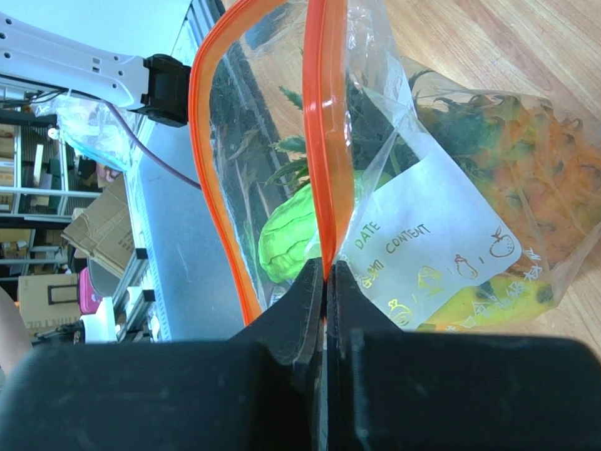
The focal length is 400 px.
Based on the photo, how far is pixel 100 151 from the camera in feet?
3.748

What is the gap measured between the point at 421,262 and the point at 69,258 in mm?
5113

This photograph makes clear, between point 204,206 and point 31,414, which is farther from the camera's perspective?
point 204,206

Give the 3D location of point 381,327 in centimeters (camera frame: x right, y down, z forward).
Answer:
(1.7, 2.2, 8.5)

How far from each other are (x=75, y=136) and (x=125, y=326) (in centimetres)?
54.0

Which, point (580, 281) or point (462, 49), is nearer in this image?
point (580, 281)

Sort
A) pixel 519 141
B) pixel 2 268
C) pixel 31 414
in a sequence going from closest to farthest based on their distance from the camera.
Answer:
pixel 31 414
pixel 519 141
pixel 2 268

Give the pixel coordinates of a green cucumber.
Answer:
(292, 235)

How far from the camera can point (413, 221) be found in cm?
13.8

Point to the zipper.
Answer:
(322,121)

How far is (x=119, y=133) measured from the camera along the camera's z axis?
3.654ft

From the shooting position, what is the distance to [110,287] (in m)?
1.385

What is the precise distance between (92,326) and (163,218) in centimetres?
43.2

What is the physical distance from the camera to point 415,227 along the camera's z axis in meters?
0.139

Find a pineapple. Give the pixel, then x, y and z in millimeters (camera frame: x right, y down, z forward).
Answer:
[512, 160], at (102, -31, 187)

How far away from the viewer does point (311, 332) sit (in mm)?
86

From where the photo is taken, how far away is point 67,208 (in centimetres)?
462.0

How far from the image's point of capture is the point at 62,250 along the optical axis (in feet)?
15.470

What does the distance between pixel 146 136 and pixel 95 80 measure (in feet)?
1.809

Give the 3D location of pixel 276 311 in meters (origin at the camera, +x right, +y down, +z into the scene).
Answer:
(-0.006, 0.021, 0.098)
